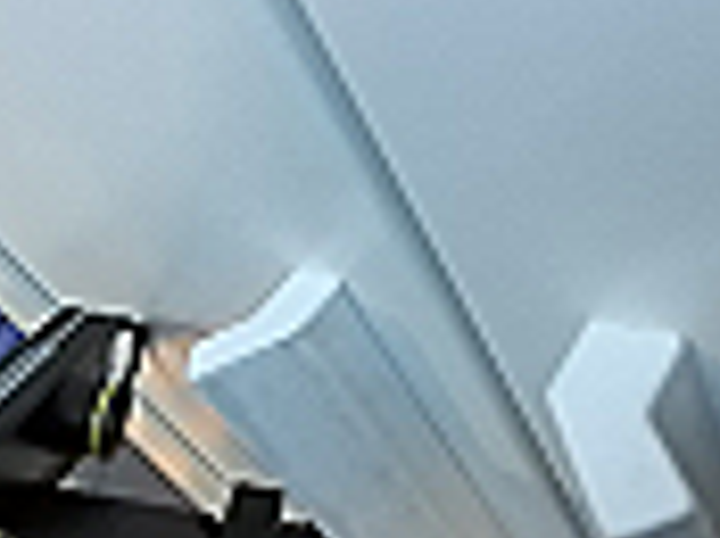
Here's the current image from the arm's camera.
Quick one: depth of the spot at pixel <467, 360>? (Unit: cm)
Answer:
about 12.7 cm
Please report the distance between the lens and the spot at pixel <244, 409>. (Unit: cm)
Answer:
about 13.8 cm
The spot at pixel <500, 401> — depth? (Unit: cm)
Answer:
about 13.0 cm
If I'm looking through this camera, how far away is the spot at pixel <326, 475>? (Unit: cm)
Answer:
about 14.8 cm
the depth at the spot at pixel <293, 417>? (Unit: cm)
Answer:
about 14.0 cm
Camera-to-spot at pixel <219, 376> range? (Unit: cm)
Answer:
about 13.4 cm
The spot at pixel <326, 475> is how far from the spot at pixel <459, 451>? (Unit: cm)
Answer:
about 2.9 cm
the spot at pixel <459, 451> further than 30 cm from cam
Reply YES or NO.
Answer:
NO
